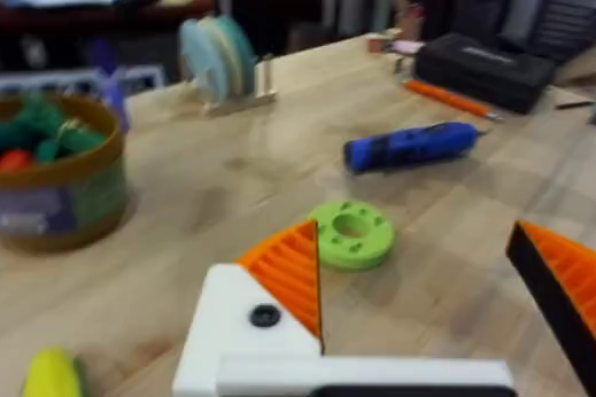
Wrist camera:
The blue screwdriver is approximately 4.8 centimetres in width.
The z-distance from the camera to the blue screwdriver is 54.2 centimetres.
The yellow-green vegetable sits 25.3 centimetres from the camera.
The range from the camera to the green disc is 43.6 centimetres.
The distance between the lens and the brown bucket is 32.6 centimetres.
